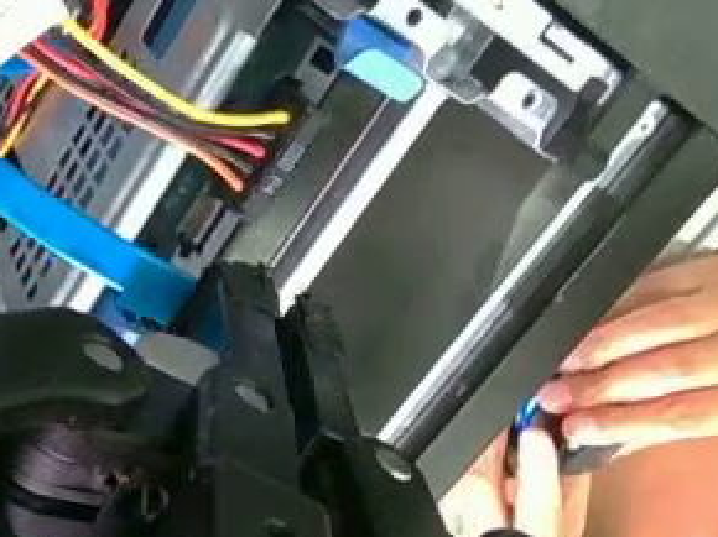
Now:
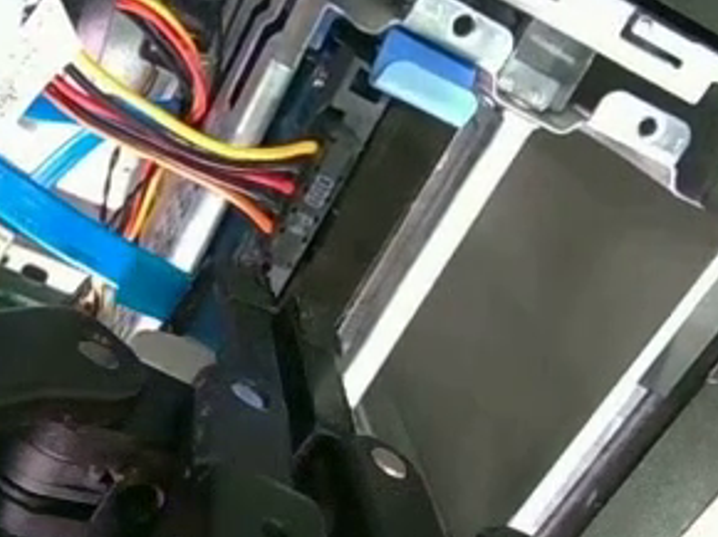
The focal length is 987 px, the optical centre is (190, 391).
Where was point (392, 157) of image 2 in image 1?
[335, 119]
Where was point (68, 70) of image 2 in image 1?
[52, 32]
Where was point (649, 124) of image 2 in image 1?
[530, 99]
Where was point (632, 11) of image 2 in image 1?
[549, 20]
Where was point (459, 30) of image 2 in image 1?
[410, 21]
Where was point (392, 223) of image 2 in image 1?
[326, 175]
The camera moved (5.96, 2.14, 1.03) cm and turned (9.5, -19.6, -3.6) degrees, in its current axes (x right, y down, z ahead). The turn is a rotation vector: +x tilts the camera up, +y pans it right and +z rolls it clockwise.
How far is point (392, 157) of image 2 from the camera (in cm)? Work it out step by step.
Match in image 1: (335, 119)
Lens distortion: small
With the camera's turn undone = (335, 119) rotated by (-9.5, 19.6, 3.6) degrees = (717, 290)
Disparity in x = 717 − 392 = 325 px
Pixels from centre = 717 − 190 = 527 px
Depth = (focal length × move right − pixels from centre × move ahead) ÷ disparity = (987 × 5.96 − 527 × 1.03) ÷ 325 = (5882.52 − 542.81) ÷ 325 = 5339.71 ÷ 325 = 16.4 cm
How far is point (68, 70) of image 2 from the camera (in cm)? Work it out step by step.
Match in image 1: (52, 32)
Lens distortion: small
With the camera's turn undone = (52, 32) rotated by (-9.5, 19.6, 3.6) degrees = (410, 209)
Disparity in x = 410 − 68 = 342 px
Pixels from centre = 410 − 190 = 220 px
Depth = (focal length × move right − pixels from centre × move ahead) ÷ disparity = (987 × 5.96 − 220 × 1.03) ÷ 342 = (5882.52 − 226.6) ÷ 342 = 5655.92 ÷ 342 = 16.5 cm
